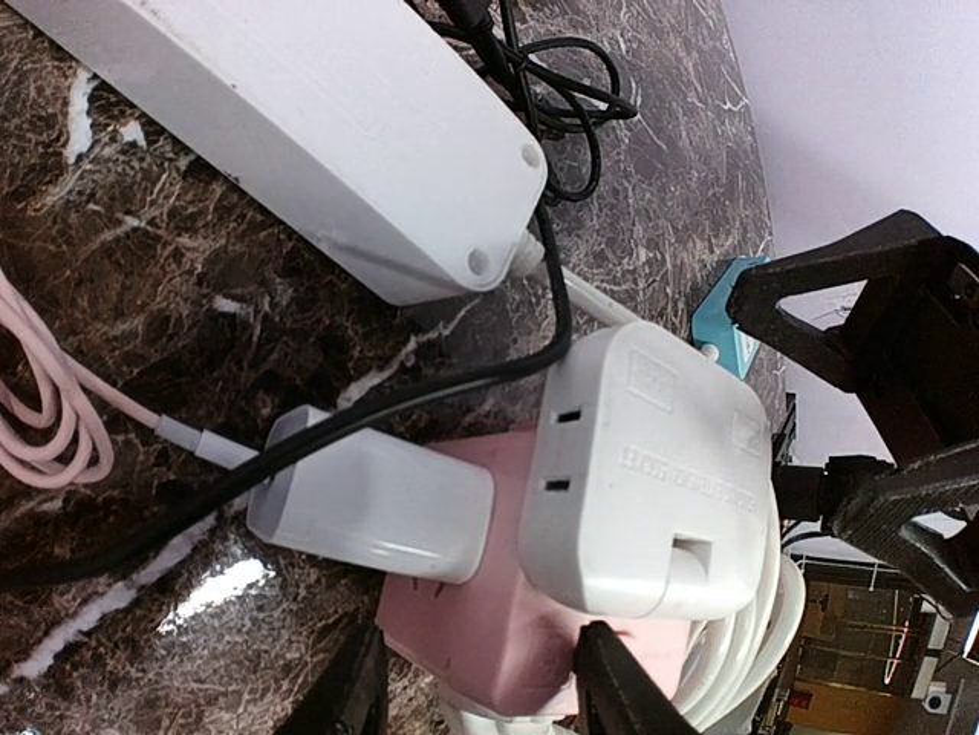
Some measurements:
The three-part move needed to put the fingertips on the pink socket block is 1 millimetre right, 4 millimetres up and 1 millimetre back.
